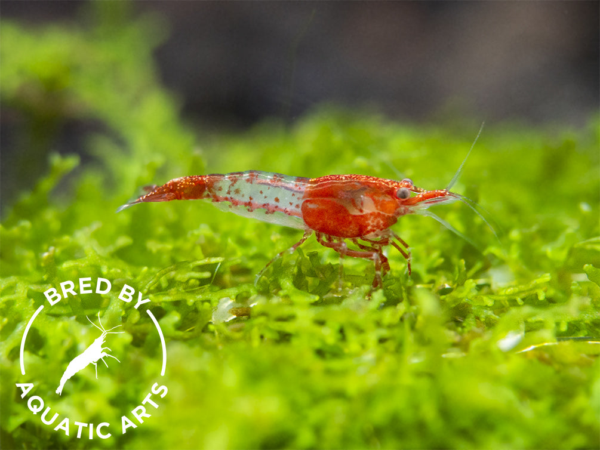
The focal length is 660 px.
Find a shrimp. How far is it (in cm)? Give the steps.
Pixel: (321, 206)
Edge pixels: (123, 206), (486, 221)
Apparent size = √((486 - 123)² + (221 - 206)²) = 363 px
Actual size ≈ 2.6 cm
Distance = focal length × actual size / apparent size = 660 × 2.6 / 363 = 4.7 cm
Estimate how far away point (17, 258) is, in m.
0.05
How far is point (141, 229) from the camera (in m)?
0.06
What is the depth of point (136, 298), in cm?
4.4
